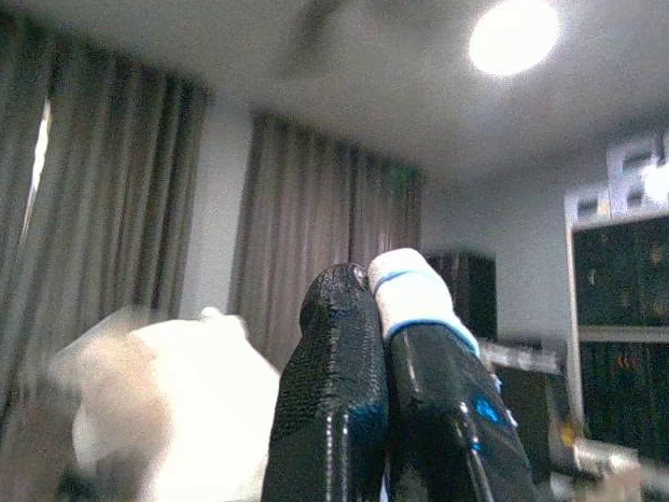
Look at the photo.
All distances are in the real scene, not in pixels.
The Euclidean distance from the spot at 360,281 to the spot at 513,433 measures 0.04 meters.
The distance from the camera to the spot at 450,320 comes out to 0.07 meters.
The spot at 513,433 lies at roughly 0.06 meters from the camera.
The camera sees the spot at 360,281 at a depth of 0.08 meters.
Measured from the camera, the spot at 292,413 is 0.06 meters away.
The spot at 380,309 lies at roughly 0.08 meters from the camera.
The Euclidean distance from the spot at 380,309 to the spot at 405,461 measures 0.03 meters.
